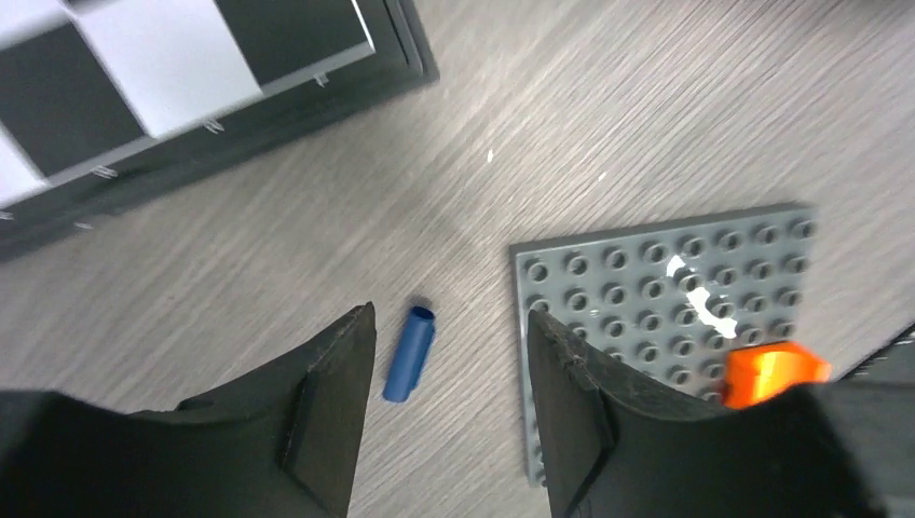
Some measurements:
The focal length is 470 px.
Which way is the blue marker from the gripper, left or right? left
